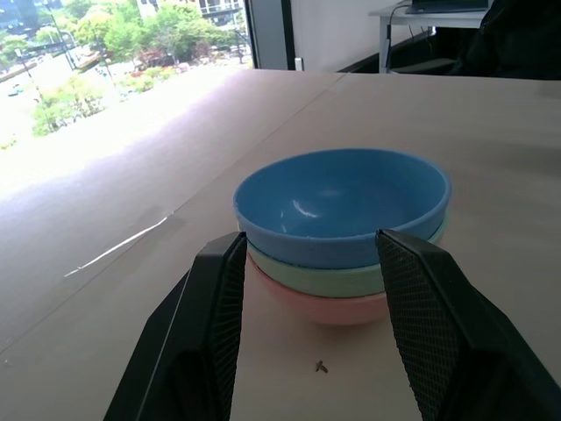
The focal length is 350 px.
Tell me which of the spot at (286, 248) and the spot at (200, 134) is more distant from the lens.
the spot at (200, 134)
At what distance from the camera does the spot at (343, 158) appear?
266 mm
I need to know which of the spot at (17, 264) and the spot at (106, 339) is farther from the camera.
the spot at (17, 264)
